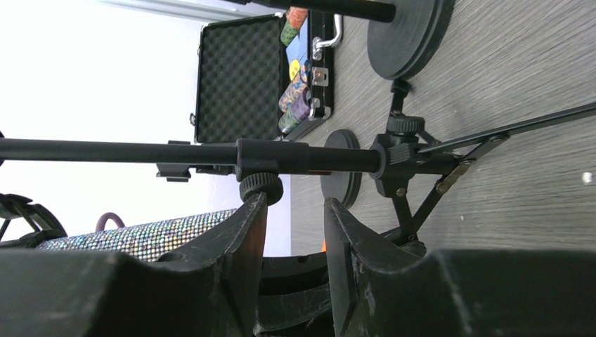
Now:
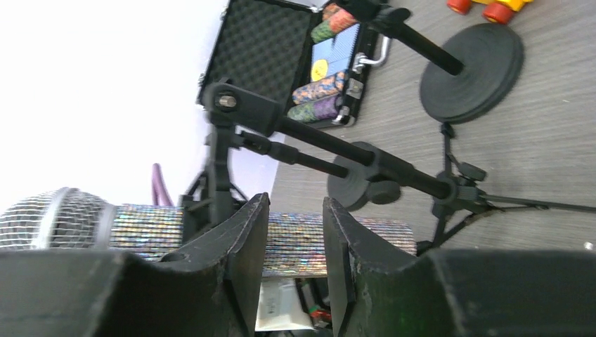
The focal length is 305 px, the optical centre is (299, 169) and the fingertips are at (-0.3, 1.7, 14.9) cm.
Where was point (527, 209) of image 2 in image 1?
[491, 147]
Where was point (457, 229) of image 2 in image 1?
[434, 202]
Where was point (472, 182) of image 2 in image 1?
[412, 137]
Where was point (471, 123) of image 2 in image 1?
[424, 67]
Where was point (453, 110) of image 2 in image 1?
[399, 61]
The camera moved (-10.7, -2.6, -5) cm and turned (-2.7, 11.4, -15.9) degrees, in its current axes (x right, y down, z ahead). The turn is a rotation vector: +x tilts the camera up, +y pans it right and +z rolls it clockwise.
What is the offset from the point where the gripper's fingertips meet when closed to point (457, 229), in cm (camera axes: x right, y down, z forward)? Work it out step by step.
Same point in image 1: (434, 202)
Lens distortion: small
With the camera's turn undone = (434, 202) rotated by (2.7, -11.4, 15.9) degrees = (356, 211)
Disparity in x = 356 - 457 = -101 px
Pixels from centre = 356 - 299 = 57 px
Depth = (focal length × move right - pixels from centre × move ahead) / disparity = (305 × (-10.7) - 57 × (-5)) / (-101) = (-3263.5 - (-285)) / (-101) = -2978.5 / (-101) = 29.5 cm
Right of the camera ≈ 15.4 cm
Down from the camera ≈ 5.9 cm
From the fingertips = (right, down, depth) - fingertips = (15.4, 5.9, 29.5) - (-0.3, 1.7, 14.9) = (15.7, 4.2, 14.6) cm
If I closed now, would that point be between the fingertips? no
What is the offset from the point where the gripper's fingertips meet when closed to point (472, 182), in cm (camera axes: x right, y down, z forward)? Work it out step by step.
Same point in image 1: (412, 137)
Lens distortion: small
With the camera's turn undone = (412, 137) rotated by (2.7, -11.4, 15.9) degrees = (354, 147)
Disparity in x = 354 - 472 = -118 px
Pixels from centre = 354 - 299 = 55 px
Depth = (focal length × move right - pixels from centre × move ahead) / disparity = (305 × (-10.7) - 55 × (-5)) / (-118) = (-3263.5 - (-275)) / (-118) = -2988.5 / (-118) = 25.3 cm
Right of the camera ≈ 14.5 cm
Down from the camera ≈ 1.1 cm
From the fingertips = (right, down, depth) - fingertips = (14.5, 1.1, 25.3) - (-0.3, 1.7, 14.9) = (14.8, -0.6, 10.4) cm
If I closed now, would that point be between the fingertips? no
